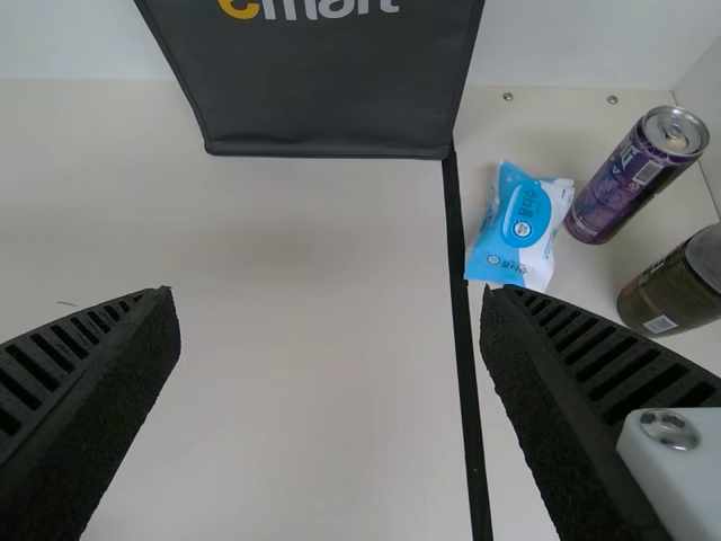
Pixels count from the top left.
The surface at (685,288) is 101 mm above the table.
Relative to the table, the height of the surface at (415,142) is 22 mm.
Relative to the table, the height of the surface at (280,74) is 116 mm.
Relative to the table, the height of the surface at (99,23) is 80 mm.
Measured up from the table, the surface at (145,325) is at 345 mm.
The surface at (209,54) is 138 mm above the table.
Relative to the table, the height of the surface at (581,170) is 0 mm.
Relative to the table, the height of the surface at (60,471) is 363 mm.
